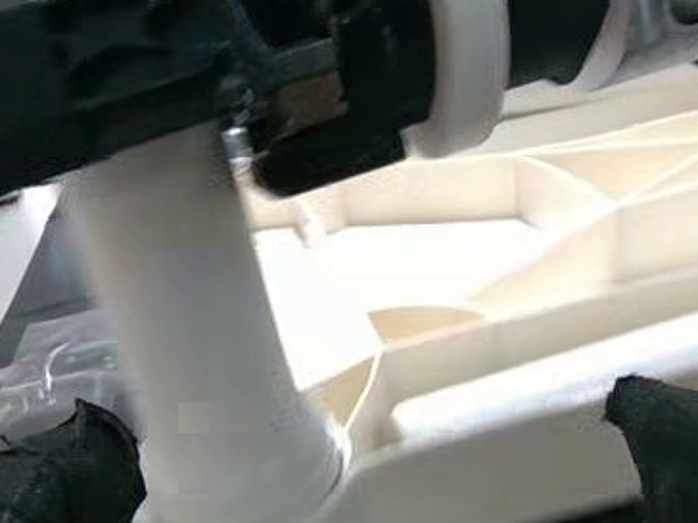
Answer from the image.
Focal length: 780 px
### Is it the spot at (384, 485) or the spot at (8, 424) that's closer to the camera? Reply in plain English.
Weighing the spot at (384, 485) against the spot at (8, 424) for camera distance, the nearer is the spot at (384, 485).

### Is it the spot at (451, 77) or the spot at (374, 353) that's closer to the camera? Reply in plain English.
Weighing the spot at (451, 77) against the spot at (374, 353) for camera distance, the nearer is the spot at (451, 77).

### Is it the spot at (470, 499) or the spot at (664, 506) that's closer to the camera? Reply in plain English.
Weighing the spot at (470, 499) against the spot at (664, 506) for camera distance, the nearer is the spot at (664, 506).

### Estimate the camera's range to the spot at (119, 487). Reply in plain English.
From where the picture was taken, the spot at (119, 487) is about 9.2 cm away.

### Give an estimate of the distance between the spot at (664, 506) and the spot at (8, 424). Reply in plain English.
The spot at (664, 506) and the spot at (8, 424) sit about 29.9 cm from each other.

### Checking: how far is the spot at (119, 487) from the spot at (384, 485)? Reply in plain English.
As the crow flies, the spot at (119, 487) to the spot at (384, 485) is 12.2 cm.

